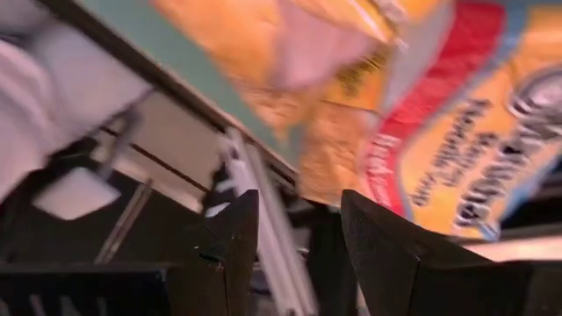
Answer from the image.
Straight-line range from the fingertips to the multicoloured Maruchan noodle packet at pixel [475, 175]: 0.087 metres.
